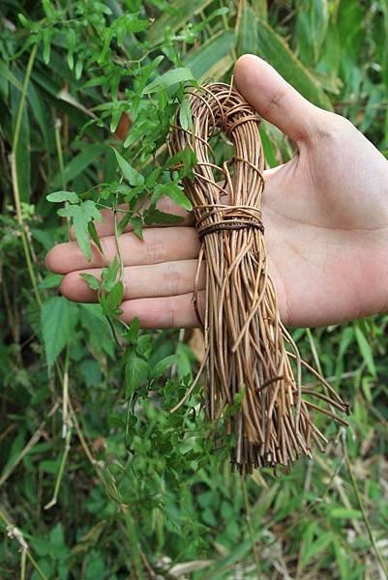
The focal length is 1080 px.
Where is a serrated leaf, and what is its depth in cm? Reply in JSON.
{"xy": [57, 326], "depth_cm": 69.4}
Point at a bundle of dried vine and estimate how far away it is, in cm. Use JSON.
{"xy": [245, 295], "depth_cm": 57.0}
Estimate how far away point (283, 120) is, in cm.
63.3
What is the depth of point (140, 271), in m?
0.607
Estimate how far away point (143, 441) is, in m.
0.608
